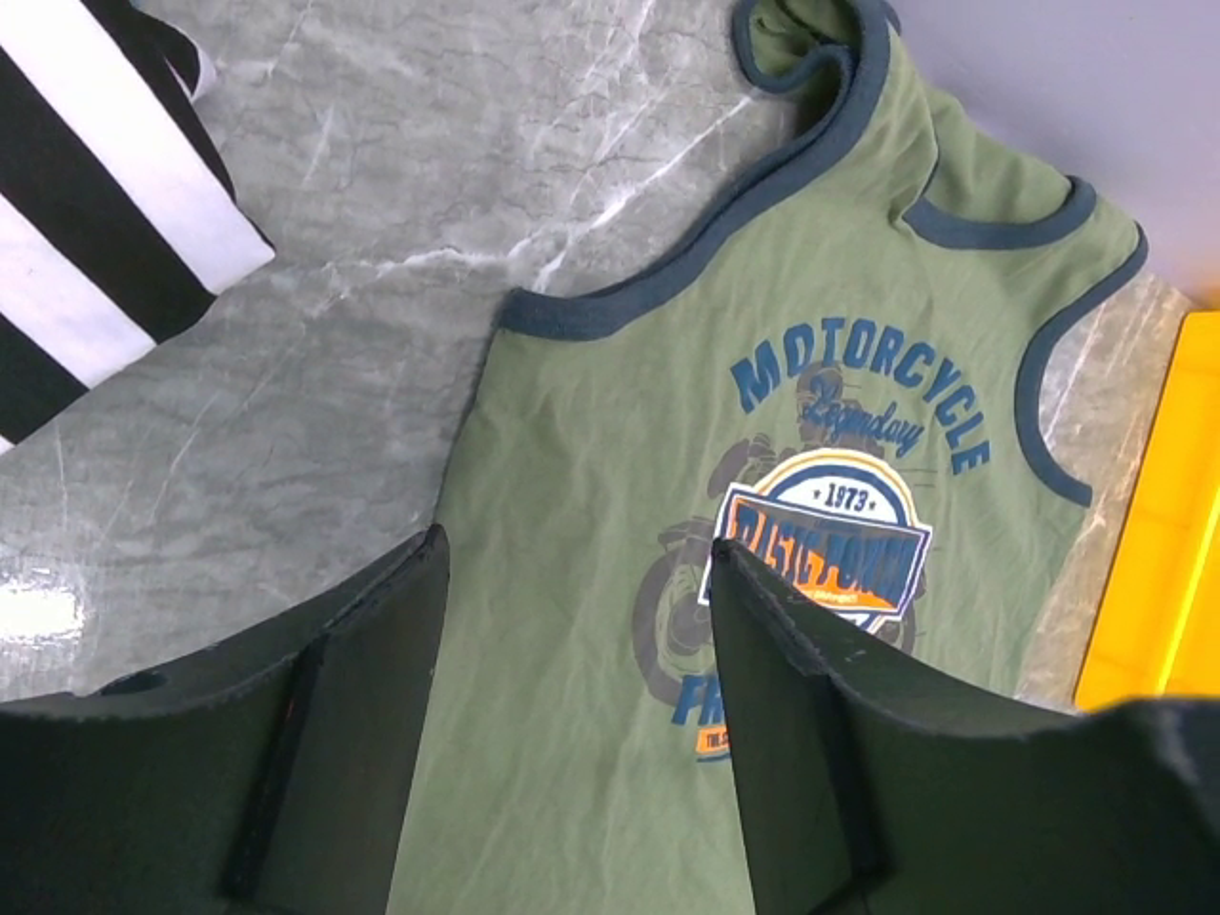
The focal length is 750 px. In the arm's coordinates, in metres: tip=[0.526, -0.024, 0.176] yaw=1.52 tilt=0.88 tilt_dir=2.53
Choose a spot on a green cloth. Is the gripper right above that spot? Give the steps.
Green cloth: pixel (811, 386)
Going straight down, the gripper lands at: (366, 448)
Offset right in the picture ≈ 0.230 m
Offset up in the picture ≈ 0.018 m
Picture right, in the arm's axes = (cos(yaw), sin(yaw)) = (cos(1.52), sin(1.52)) = (0.051, 0.999)
Picture up, in the arm's axes = (-sin(yaw), cos(yaw)) = (-0.999, 0.051)
Move = offset right · picture right + offset up · picture up = 0.230 · (0.051, 0.999) + 0.018 · (-0.999, 0.051) = (-0.006, 0.231) m
Target = tip + move = (0.526, -0.024) + (-0.006, 0.231) = (0.520, 0.207) m
Distance to move = √((-0.006)² + 0.231²) = 0.231 m
Lined up (within 0.02 m)? 0.231 ≥ 0.02, so no
